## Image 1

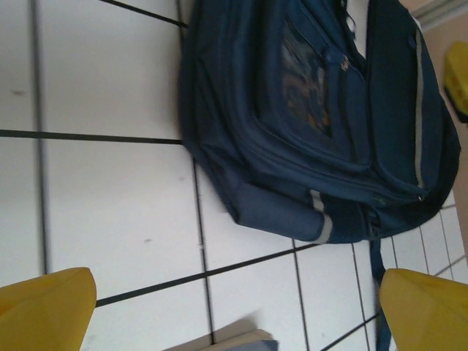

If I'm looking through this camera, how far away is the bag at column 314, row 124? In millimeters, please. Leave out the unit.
229

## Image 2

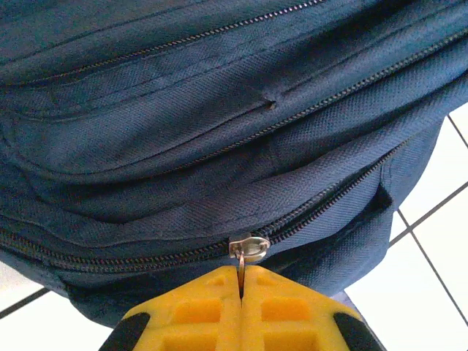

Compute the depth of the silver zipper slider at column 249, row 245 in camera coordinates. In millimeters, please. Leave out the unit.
104

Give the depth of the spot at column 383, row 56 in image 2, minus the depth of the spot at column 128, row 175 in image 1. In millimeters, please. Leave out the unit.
-78

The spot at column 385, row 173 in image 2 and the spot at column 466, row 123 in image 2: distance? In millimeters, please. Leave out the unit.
200

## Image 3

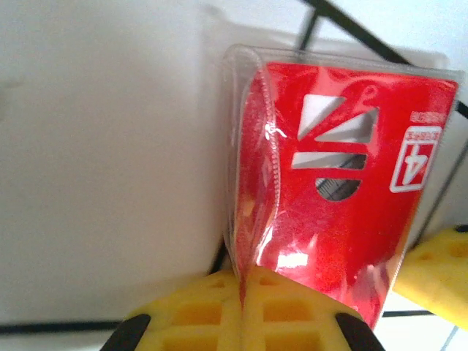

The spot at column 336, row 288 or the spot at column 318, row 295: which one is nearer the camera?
spot at column 318, row 295

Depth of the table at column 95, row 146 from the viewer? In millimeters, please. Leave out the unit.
62

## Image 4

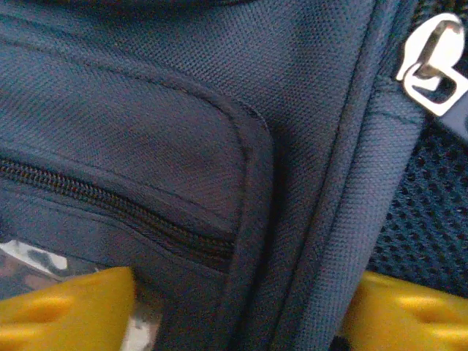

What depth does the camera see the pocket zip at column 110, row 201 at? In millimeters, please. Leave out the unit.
94

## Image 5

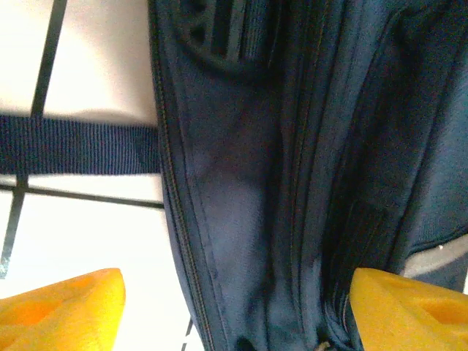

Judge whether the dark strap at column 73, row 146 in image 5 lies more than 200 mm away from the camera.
Nope.

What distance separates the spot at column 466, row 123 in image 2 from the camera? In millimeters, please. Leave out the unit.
264

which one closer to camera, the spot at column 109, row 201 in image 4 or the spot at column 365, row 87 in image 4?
spot at column 365, row 87 in image 4

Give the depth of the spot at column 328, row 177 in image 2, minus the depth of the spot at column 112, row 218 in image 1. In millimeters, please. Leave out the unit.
-69

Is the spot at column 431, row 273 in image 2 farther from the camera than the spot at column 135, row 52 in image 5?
Yep.

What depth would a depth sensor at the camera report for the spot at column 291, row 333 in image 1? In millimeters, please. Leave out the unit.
255

